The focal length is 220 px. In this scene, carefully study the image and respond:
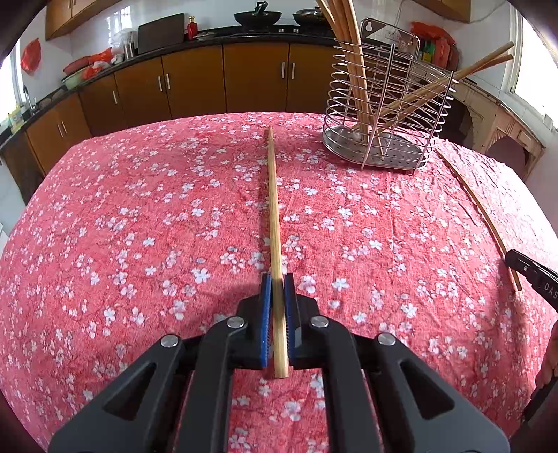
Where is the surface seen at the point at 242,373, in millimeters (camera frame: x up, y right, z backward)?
(-77, -19, -93)

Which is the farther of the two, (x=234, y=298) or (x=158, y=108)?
(x=158, y=108)

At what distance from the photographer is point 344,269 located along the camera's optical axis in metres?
0.137

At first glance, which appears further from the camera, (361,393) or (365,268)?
(365,268)

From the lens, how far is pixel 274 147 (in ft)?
0.745

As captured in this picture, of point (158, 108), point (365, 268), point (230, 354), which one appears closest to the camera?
point (230, 354)

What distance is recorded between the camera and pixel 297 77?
1038 millimetres

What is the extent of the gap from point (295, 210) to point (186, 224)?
0.085 meters

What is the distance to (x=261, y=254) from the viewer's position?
141mm

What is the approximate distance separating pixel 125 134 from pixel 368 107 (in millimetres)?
356

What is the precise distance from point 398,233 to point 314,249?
7.5cm

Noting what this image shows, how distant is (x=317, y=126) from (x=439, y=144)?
253 millimetres

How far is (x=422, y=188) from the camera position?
0.660ft

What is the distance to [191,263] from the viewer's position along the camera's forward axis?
0.134m

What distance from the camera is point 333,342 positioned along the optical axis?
0.065 meters

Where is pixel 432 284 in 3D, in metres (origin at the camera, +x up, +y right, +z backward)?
(-0.044, 0.116, -0.128)

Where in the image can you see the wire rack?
[387,118]

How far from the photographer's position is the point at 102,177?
195 millimetres

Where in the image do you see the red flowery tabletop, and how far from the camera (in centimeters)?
(140,227), 15.1 centimeters
